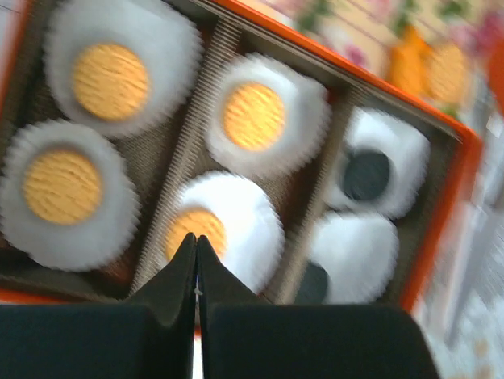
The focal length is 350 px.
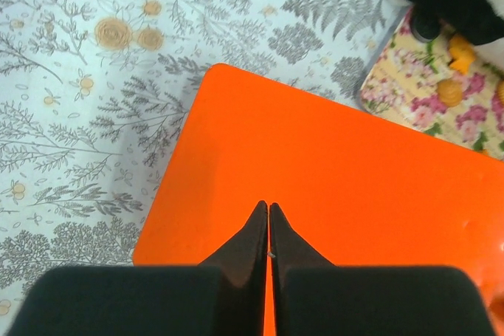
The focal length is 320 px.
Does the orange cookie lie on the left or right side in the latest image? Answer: right
